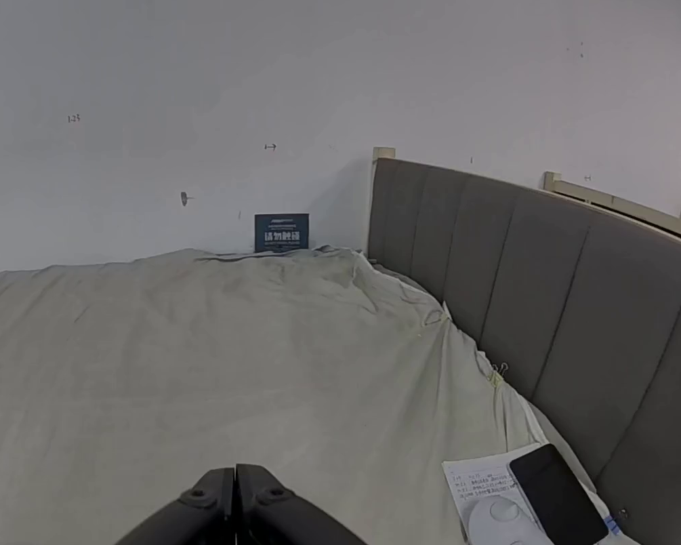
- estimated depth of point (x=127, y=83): 94.8 cm
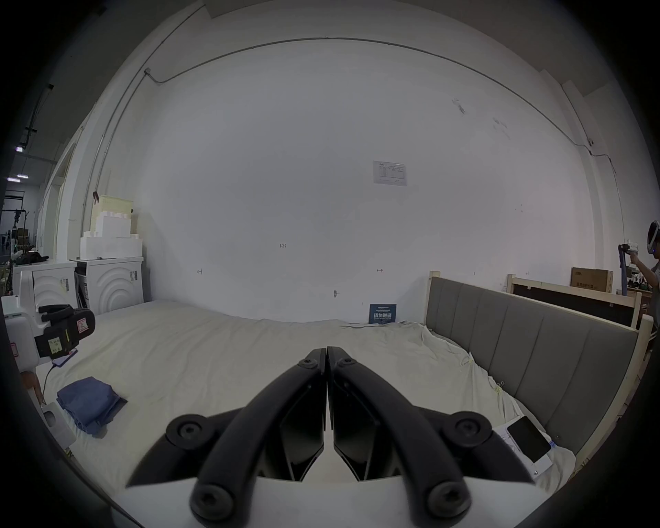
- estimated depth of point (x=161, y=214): 120.4 cm
